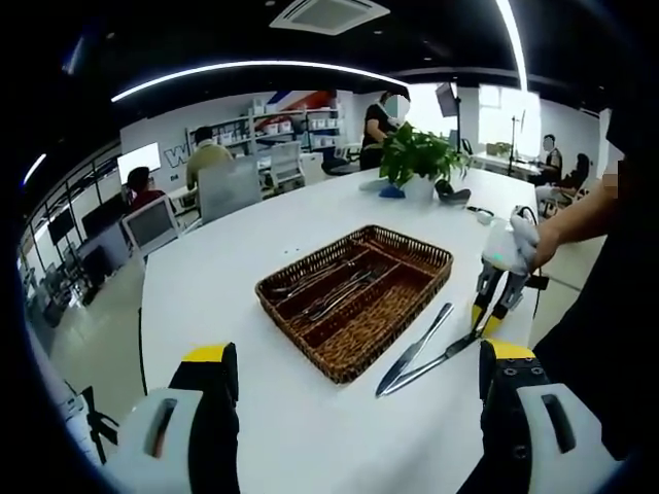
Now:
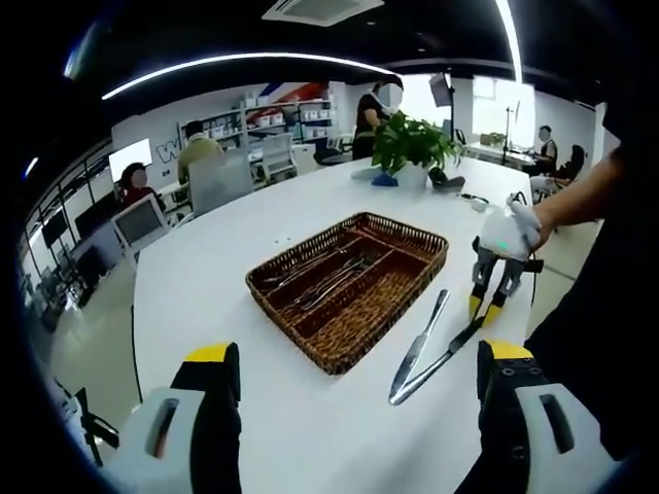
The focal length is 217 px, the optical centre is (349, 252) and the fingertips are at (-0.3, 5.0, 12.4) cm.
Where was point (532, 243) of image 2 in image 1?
[529, 258]
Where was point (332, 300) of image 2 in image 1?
[339, 311]
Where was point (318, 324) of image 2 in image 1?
[326, 335]
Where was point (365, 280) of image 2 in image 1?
[371, 293]
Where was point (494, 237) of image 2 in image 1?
[496, 251]
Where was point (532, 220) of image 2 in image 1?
[530, 236]
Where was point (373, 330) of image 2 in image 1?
[378, 342]
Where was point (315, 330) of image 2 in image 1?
[323, 341]
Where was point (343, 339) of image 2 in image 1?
[349, 349]
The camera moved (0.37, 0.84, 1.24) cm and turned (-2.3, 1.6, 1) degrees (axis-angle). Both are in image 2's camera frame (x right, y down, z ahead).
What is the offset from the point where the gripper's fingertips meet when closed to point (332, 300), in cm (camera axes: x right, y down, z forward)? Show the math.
Match in image 1: (339, 311)
Lens distortion: small
Corrected for the turn = (339, 311) rotated by (2.3, -1.6, -1) degrees = (334, 302)
Disparity in x = 334 - 332 = 2 px, too small to triangulate
Estimated depth ≈ 33.9 cm
Right of the camera = (x - centre x) × depth / focal length = (332 - 349) × 33.9 / 217 = -2.7 cm
Down from the camera = (y - centre y) × depth / focal length = (300 - 252) × 33.9 / 217 = 7.5 cm
Offset = (right, down, depth) - fingertips = (-2.7, 7.5, 33.9) - (-0.3, 5.0, 12.4) = (-2.4, 2.5, 21.5) cm
Would the fingertips close on that exact spot? no
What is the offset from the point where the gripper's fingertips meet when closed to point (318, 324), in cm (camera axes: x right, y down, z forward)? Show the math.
Match in image 1: (326, 335)
Lens distortion: small
Corrected for the turn = (326, 335) rotated by (2.3, -1.6, -1) degrees = (322, 326)
Disparity in x = 322 - 318 = 4 px, too small to triangulate
Estimated depth ≈ 32.9 cm
Right of the camera ≈ -4.9 cm
Down from the camera ≈ 11.6 cm
Offset = (right, down, depth) - fingertips = (-4.9, 11.6, 32.9) - (-0.3, 5.0, 12.4) = (-4.6, 6.6, 20.5) cm
Would the fingertips close on that exact spot? no
